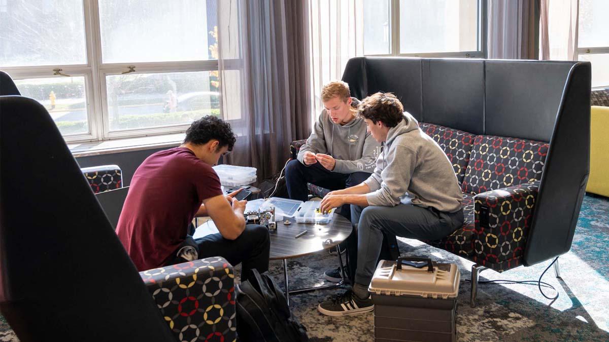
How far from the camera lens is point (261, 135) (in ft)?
14.7

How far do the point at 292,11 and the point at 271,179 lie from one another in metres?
1.26

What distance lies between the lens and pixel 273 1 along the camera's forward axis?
437cm

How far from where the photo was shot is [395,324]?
2.45 metres

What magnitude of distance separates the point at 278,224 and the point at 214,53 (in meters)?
1.96

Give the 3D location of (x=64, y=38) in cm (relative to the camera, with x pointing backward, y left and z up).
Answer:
(-400, 160, 89)

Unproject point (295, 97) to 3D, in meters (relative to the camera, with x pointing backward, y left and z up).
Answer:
(-4.61, 0.07, 0.57)

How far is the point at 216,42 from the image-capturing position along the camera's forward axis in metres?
4.34

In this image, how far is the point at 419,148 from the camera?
280 cm

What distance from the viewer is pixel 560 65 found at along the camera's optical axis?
303cm

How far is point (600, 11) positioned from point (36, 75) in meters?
5.93

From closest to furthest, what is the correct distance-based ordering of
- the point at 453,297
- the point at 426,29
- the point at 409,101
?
the point at 453,297 < the point at 409,101 < the point at 426,29

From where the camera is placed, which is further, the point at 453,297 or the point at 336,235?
the point at 336,235

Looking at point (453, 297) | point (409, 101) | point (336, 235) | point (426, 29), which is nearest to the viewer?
point (453, 297)

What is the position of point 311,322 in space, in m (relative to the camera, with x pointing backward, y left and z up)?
(-2.76, -0.03, -0.70)

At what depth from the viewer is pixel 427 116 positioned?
4.00m

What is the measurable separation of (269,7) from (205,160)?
223 centimetres

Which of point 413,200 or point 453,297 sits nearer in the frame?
point 453,297

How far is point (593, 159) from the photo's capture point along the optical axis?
4.61 m

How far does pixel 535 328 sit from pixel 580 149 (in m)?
0.90

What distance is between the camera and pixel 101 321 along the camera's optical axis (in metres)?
1.72

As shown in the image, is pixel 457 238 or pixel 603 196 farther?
pixel 603 196

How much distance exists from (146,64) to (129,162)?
722mm
